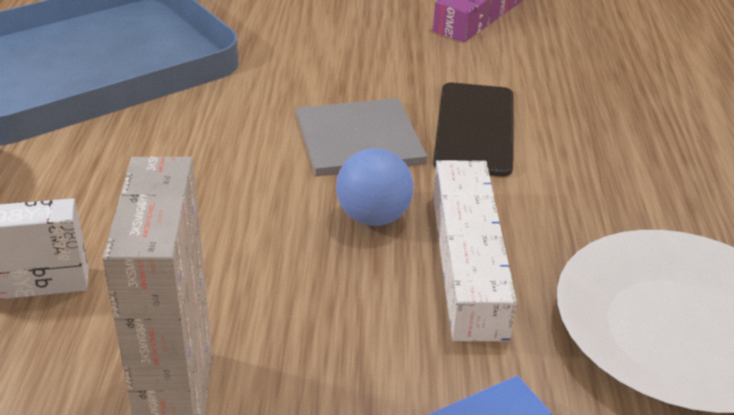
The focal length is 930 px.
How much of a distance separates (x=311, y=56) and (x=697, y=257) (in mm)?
485

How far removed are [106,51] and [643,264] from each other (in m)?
0.625

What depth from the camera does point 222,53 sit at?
0.990 meters

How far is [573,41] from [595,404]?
0.557m

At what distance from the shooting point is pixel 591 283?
29.36 inches

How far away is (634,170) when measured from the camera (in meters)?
0.893

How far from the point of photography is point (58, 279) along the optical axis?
72.6 cm

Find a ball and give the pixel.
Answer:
(375, 187)

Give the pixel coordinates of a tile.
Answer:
(357, 133)

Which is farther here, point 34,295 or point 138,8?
point 138,8

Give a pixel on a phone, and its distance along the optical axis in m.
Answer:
[476,126], 0.930 m

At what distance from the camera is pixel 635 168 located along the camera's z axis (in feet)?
2.941

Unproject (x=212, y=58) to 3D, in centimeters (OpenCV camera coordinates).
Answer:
(-16.3, -15.8, 98.4)

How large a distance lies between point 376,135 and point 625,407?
1.217 ft

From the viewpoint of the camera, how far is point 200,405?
2.033ft

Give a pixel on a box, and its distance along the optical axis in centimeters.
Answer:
(160, 288), 51.8 centimeters

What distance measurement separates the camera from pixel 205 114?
0.948m

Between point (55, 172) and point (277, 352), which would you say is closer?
point (277, 352)

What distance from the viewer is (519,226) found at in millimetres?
821

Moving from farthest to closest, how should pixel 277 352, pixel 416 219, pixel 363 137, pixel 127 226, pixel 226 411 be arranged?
pixel 363 137, pixel 416 219, pixel 277 352, pixel 226 411, pixel 127 226

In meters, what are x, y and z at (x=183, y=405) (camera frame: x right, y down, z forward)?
(-0.114, 0.123, 0.579)
